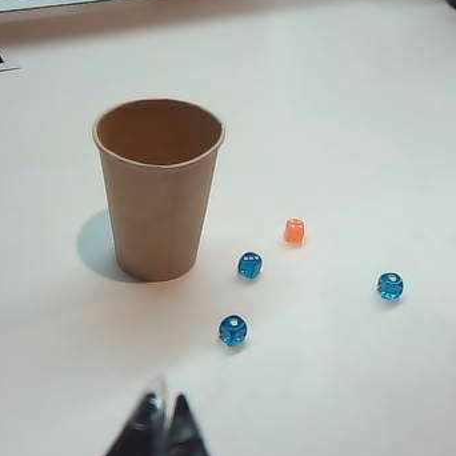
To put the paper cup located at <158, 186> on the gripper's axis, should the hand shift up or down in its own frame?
Down
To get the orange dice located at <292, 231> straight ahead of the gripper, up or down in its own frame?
Down
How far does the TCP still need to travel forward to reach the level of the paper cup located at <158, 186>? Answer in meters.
Approx. 0.209m
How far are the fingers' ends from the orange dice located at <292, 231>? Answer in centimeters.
Approx. 32.0cm
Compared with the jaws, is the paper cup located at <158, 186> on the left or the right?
Left
